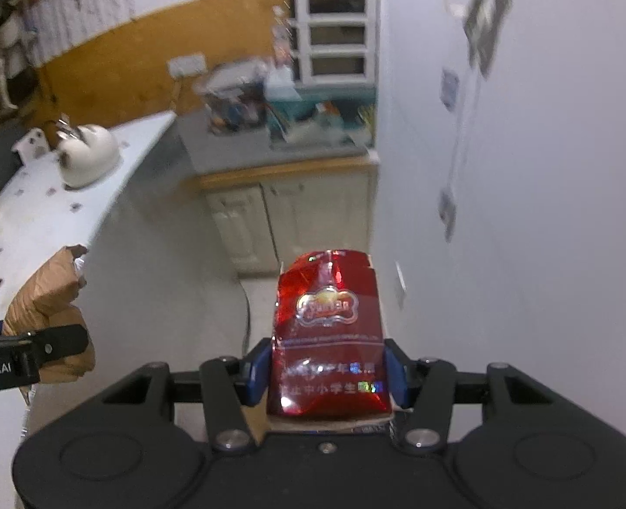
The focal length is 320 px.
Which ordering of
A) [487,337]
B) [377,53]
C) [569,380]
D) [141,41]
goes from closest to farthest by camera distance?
[569,380]
[487,337]
[377,53]
[141,41]

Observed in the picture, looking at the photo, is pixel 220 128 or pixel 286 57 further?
pixel 220 128

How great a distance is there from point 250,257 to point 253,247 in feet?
0.176

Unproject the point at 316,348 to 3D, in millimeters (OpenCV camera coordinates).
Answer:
(1, 35, 119)

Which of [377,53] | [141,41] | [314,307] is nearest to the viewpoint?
[314,307]

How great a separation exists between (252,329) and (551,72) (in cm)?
116.3

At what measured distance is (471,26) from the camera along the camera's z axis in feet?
0.939

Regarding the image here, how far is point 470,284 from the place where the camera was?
417 mm

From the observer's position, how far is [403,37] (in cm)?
53.9

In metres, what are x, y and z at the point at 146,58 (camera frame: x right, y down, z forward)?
(-0.766, -0.891, 1.133)

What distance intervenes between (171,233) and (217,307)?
0.988 ft

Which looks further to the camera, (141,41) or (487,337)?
(141,41)

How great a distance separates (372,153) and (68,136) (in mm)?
850

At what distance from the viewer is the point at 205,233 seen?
3.018ft

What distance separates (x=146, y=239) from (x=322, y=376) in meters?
0.605

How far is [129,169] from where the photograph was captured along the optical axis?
57.9 centimetres

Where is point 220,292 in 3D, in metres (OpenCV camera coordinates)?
(-0.287, 0.114, 0.967)

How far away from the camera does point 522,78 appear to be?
0.749ft

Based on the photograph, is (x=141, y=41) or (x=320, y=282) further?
(x=141, y=41)

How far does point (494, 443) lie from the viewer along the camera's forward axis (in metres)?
0.047

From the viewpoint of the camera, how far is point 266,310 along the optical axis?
4.041 feet

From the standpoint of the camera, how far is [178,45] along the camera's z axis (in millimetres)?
1118

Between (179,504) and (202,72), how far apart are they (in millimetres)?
1539
